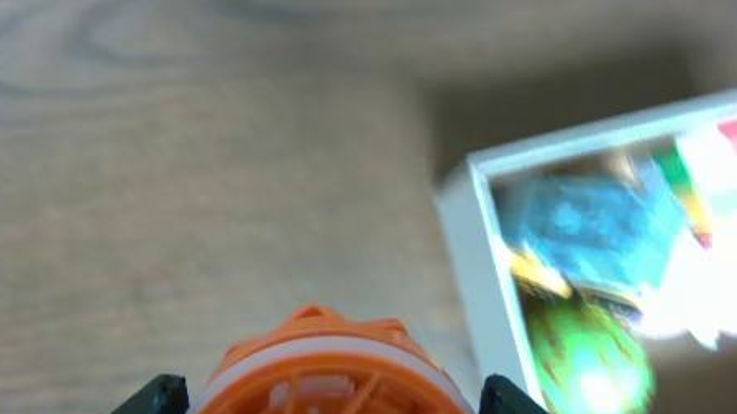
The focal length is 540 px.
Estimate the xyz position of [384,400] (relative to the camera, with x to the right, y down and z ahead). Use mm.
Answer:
(2, 29, 80)

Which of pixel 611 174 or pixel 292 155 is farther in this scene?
pixel 292 155

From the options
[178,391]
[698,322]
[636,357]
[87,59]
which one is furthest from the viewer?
[87,59]

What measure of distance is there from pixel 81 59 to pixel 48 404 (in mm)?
227

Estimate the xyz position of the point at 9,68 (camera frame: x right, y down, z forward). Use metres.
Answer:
(-0.244, -0.094, 0.341)

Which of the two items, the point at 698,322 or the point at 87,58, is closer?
the point at 698,322

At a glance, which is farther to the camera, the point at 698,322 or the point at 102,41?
the point at 102,41

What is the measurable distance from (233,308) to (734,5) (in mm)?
381

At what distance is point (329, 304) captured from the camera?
0.336 m

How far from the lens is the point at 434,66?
357 mm

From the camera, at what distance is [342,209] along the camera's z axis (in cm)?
34.4

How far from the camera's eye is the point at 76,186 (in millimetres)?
335

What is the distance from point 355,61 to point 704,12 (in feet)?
0.761

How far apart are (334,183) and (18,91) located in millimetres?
222

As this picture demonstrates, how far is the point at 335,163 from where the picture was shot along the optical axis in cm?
34.7

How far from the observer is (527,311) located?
29.0cm

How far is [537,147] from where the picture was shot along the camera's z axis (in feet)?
0.818

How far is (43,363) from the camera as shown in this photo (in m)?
0.322

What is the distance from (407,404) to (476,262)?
0.205 m

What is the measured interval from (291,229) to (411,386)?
26.8 cm

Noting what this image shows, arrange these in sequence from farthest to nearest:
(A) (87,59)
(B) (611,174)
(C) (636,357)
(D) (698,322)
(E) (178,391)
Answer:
(A) (87,59) → (D) (698,322) → (C) (636,357) → (B) (611,174) → (E) (178,391)

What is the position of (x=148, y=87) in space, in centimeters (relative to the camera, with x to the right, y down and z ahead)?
(-14.7, -7.9, 34.5)

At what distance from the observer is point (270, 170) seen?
0.344 m
